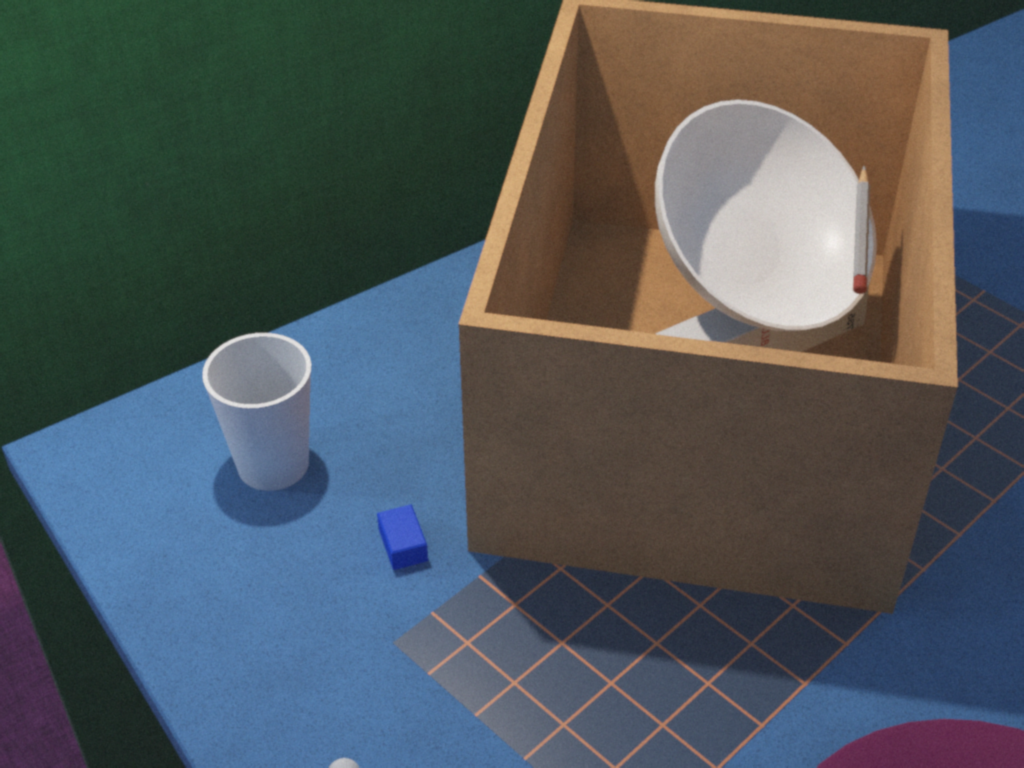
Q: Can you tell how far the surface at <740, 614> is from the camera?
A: 103.6 centimeters
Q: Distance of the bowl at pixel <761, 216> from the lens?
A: 114.4 centimeters
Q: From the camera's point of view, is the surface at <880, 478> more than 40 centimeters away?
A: Yes
